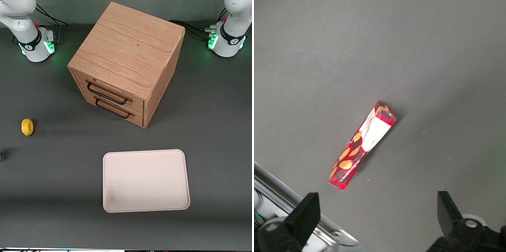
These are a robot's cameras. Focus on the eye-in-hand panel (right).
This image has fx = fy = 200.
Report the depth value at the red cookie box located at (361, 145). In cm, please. 45.3
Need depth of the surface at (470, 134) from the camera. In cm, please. 56.5
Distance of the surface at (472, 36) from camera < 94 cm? yes
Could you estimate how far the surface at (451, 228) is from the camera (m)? 0.111
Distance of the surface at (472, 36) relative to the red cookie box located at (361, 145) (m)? 0.378
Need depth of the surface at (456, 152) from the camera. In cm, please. 58.0
